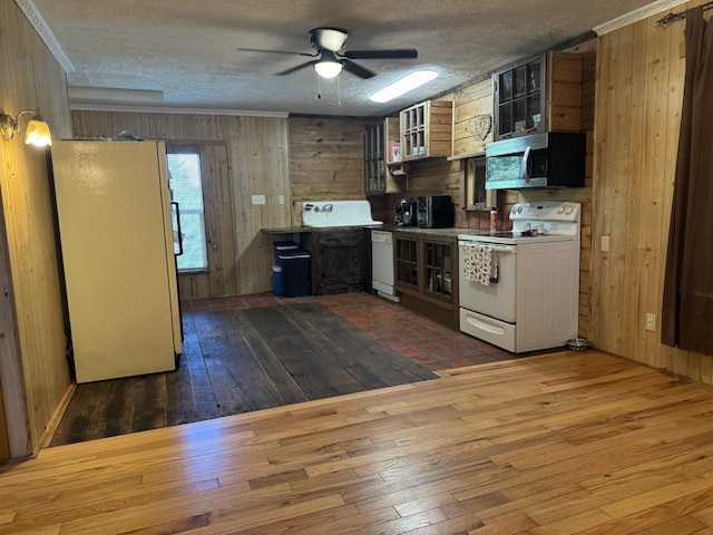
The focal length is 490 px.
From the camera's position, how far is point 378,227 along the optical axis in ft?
20.3

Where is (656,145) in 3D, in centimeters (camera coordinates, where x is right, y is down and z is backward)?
(196, -80, -319)

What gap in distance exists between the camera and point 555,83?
3.65 meters

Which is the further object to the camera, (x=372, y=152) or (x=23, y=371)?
(x=372, y=152)

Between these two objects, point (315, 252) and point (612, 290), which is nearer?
point (612, 290)

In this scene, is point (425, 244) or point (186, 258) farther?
point (186, 258)

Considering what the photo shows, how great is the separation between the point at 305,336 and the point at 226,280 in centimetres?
253

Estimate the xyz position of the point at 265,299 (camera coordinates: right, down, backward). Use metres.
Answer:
(-1.17, 0.41, -6.27)

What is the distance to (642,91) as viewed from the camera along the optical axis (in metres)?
3.27

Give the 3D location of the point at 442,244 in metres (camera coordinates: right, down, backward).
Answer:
(0.82, -0.22, -4.62)

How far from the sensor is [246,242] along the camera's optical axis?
6.64 meters

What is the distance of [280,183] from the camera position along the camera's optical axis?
6.73 metres

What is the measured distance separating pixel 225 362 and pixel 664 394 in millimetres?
2968

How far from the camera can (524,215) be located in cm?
430

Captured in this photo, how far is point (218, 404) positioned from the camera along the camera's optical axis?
117 inches

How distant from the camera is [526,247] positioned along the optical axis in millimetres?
3676

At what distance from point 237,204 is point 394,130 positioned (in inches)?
90.1

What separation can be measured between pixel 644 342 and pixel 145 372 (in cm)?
353

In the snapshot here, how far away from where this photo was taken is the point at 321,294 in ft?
20.8

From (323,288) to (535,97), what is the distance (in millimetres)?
3521

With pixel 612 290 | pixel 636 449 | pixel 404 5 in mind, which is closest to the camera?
pixel 636 449

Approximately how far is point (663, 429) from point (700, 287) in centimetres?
94

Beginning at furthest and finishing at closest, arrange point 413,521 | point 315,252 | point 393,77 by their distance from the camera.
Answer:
point 315,252
point 393,77
point 413,521
